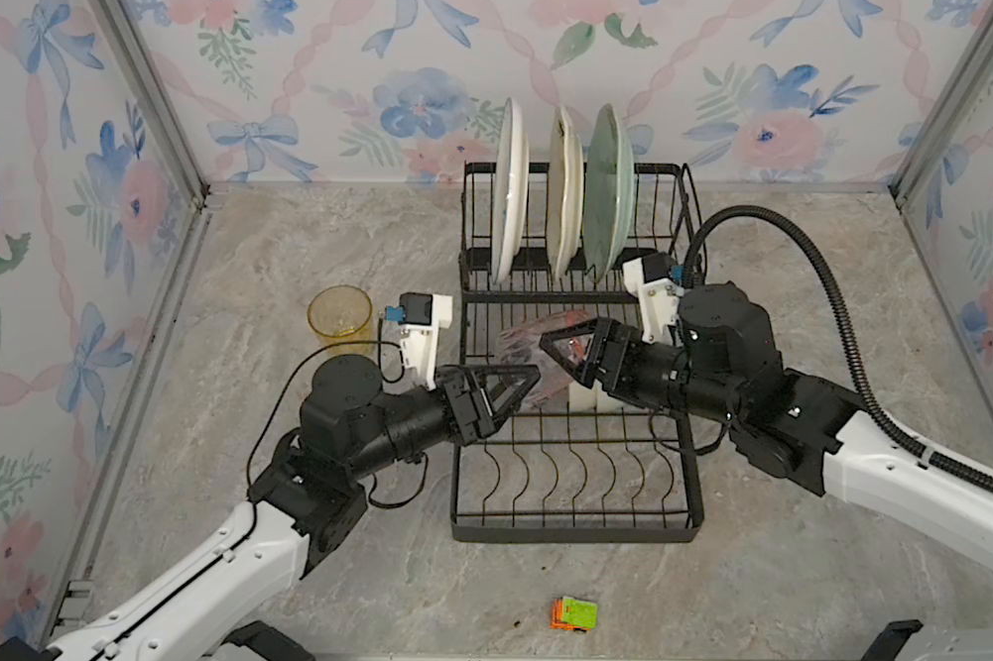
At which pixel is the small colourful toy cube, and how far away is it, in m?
(566, 612), 0.791 m
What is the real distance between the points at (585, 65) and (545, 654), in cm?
77.7
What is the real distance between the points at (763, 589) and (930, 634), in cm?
21.5
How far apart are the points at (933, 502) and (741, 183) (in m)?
0.84
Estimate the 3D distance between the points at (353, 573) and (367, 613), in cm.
4.8
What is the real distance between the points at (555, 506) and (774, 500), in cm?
26.6
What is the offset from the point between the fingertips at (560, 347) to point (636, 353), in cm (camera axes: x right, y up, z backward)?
6.4, 0.4, 8.2
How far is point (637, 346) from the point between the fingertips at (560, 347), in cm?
10.4
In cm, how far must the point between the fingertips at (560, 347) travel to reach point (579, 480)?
22.8
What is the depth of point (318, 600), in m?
0.82
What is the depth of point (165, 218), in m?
1.19
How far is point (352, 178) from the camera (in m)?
1.25
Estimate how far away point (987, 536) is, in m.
0.47
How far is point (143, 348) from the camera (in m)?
1.09
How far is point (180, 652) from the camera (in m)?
0.47
